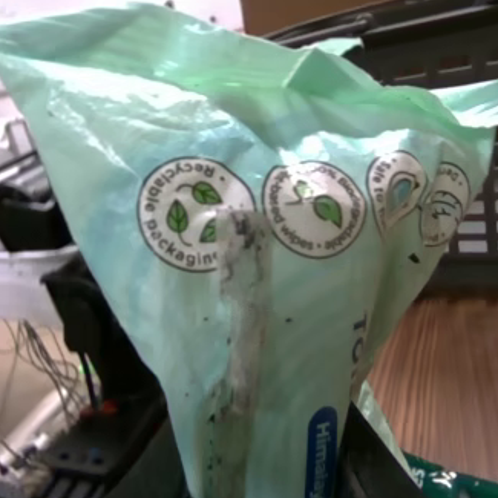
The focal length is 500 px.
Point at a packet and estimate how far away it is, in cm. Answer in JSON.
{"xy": [267, 181], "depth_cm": 6.7}
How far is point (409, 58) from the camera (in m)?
0.404
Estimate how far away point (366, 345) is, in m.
0.078
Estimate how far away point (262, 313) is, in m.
0.065
